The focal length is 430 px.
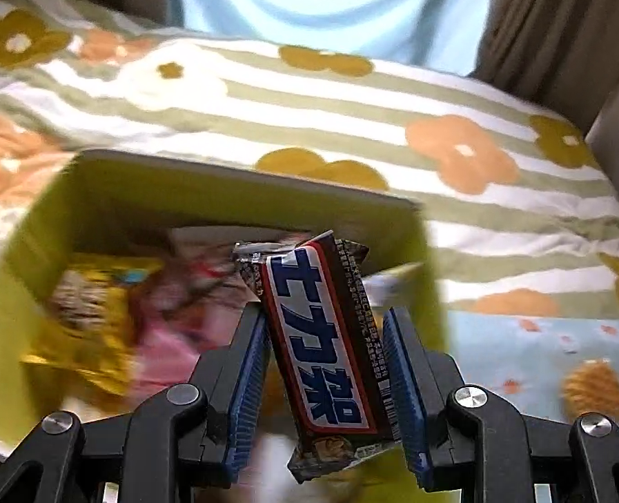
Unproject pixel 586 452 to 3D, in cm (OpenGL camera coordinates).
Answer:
(5.0, -3.9, -6.0)

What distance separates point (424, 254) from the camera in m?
0.339

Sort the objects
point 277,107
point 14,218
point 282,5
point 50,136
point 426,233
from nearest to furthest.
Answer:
1. point 426,233
2. point 14,218
3. point 50,136
4. point 277,107
5. point 282,5

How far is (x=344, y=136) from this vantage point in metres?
1.003

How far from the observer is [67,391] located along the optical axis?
0.288 m

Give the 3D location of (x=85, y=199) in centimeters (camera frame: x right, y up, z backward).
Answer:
(-21.7, 4.6, -36.9)

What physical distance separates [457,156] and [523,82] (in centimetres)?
61.6

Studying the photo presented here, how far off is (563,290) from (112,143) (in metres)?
1.012

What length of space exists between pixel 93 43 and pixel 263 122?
636 mm

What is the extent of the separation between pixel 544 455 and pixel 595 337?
0.546 metres

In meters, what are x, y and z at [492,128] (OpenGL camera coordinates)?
(0.536, 0.353, -1.127)

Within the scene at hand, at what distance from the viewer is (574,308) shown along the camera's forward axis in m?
0.697

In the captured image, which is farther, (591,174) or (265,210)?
(591,174)

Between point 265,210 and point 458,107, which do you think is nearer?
point 265,210

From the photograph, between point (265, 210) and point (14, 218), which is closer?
point (265, 210)

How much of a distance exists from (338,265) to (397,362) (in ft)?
0.112

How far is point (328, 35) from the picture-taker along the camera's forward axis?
138.3 cm

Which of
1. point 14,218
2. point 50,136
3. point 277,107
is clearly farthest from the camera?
point 277,107

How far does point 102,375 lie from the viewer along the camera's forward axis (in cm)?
28.4

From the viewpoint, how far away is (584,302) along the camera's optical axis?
0.705 metres

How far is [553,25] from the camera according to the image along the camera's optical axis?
1132 mm

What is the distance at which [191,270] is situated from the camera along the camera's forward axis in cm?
35.4

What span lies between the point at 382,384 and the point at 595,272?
0.891m
